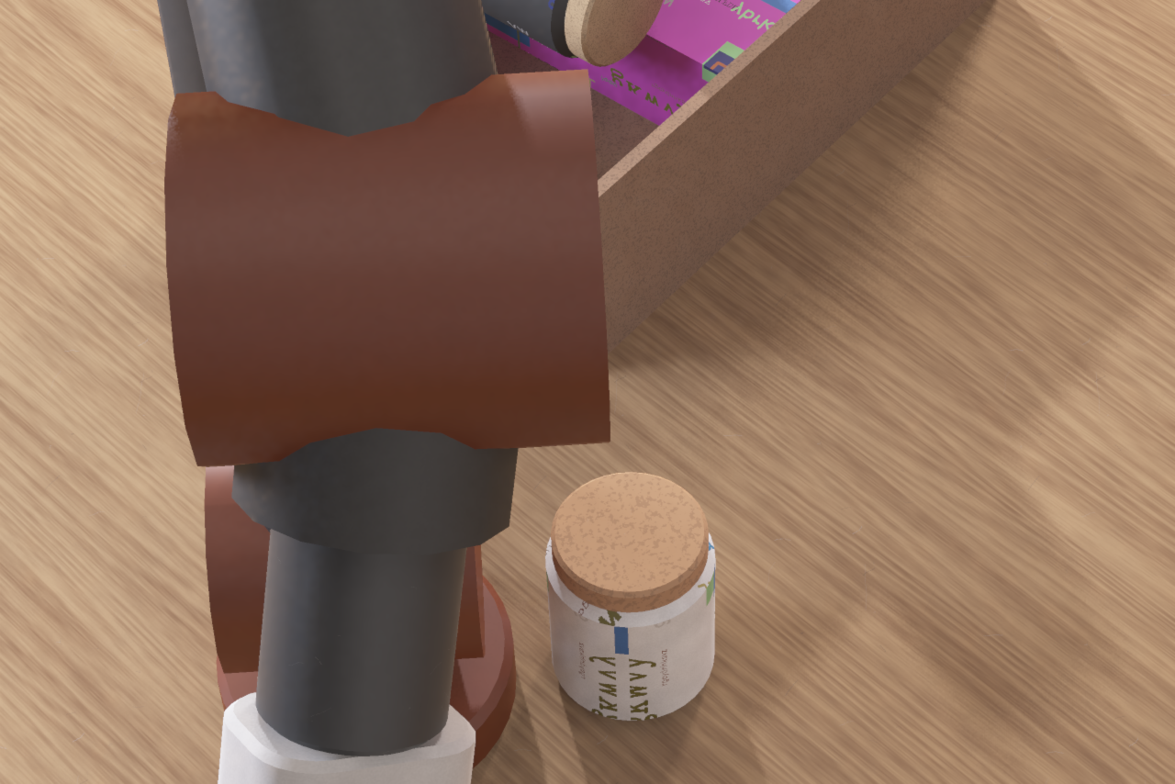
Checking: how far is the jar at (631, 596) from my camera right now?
1.27 metres.
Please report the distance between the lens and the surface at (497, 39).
1.64 metres.
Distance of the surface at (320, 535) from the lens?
0.79 metres.
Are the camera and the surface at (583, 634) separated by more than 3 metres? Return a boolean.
False
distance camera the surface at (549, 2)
1.49 metres.
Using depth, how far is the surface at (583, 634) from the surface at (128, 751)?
0.23 metres.
